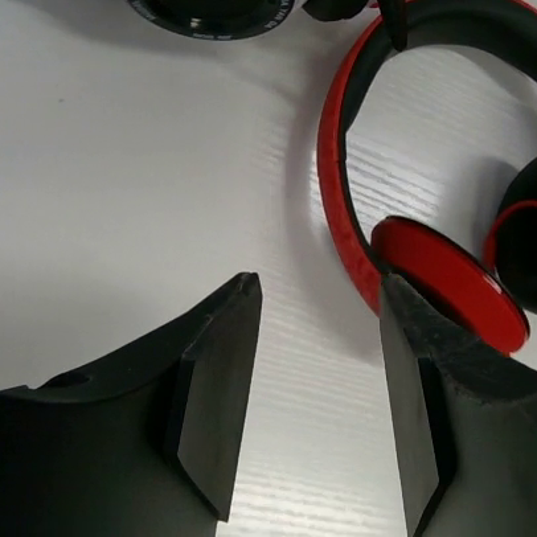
After mirroring the image left-to-right, on which side of the gripper, right or left, would the earcup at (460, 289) sit?

Left

Which half of the picture would contain the earcup, right or left, after a flip that keeps the left and right edges where they are?

Right

